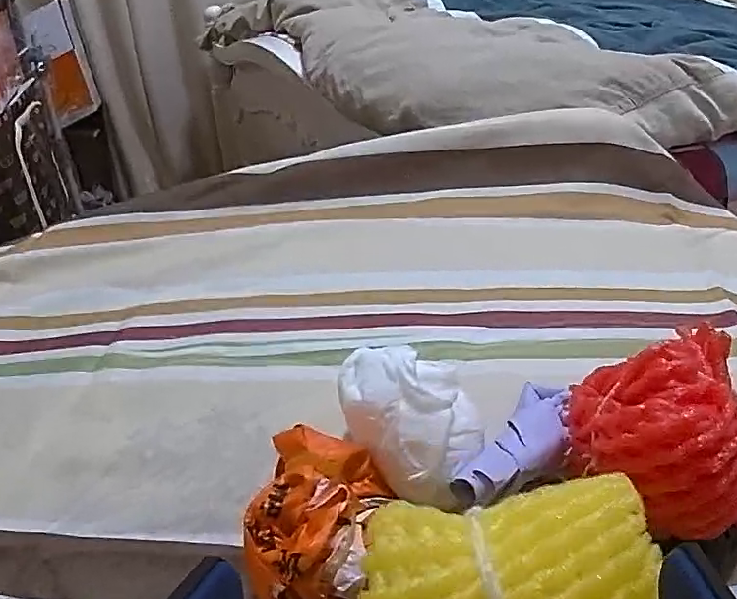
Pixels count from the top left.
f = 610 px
### is the camera less than 97 centimetres away from the point at column 58, row 34
Options: Yes | No
No

### Can you tell if the striped cloth near column 67, row 427 is closer to the camera than the orange wrapper near column 293, row 515?
Options: Yes | No
No

### I'd like to know the distance between the orange wrapper near column 293, row 515 and the white crumpled wad near column 406, row 417.
Options: 3 centimetres | 4 centimetres
4 centimetres

### Which one is less deep in the scene, the white crumpled wad near column 406, row 417 or the point at column 242, row 375?
Options: the point at column 242, row 375 | the white crumpled wad near column 406, row 417
the white crumpled wad near column 406, row 417

### What depth would a depth sensor at the camera report for the point at column 124, row 29?
Options: 161 centimetres | 24 centimetres | 45 centimetres | 85 centimetres
161 centimetres

